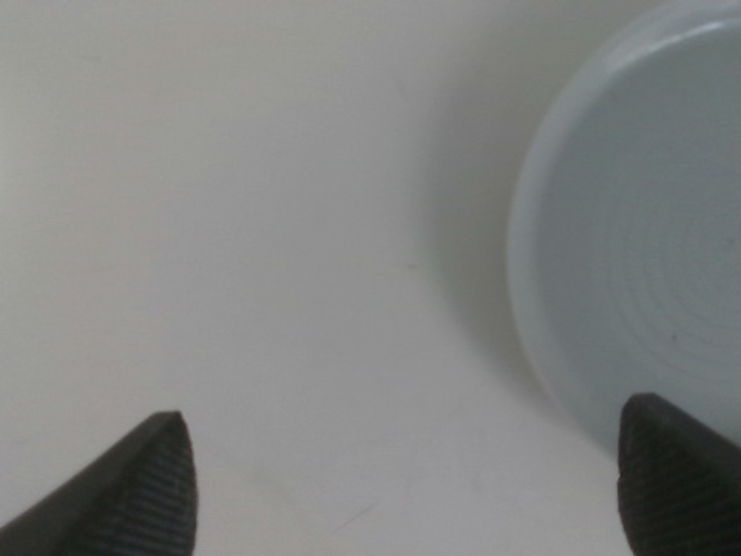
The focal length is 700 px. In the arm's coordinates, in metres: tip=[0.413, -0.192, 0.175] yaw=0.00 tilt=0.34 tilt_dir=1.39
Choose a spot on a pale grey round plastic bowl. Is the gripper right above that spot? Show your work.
Pale grey round plastic bowl: pixel (697, 238)
Spot straight below the gripper: (384, 342)
Offset right in the image ≈ 0.114 m
Offset up in the image ≈ 0.032 m
Image right, in the arm's axes = (cos(yaw), sin(yaw)) = (cos(0.00), sin(0.00)) = (1.000, 0.000)
Image up, in the arm's axes = (-sin(yaw), cos(yaw)) = (0.000, 1.000)
Move = offset right × image right + offset up × image up = 0.114 × (1.000, 0.000) + 0.032 × (0.000, 1.000) = (0.114, 0.032) m
New position = tip + move = (0.413, -0.192) + (0.114, 0.032) = (0.527, -0.160) m
Distance to move = √(0.114² + 0.032²) = 0.118 m
Lined up (within 0.02 m)? 0.118 ≥ 0.02, so no
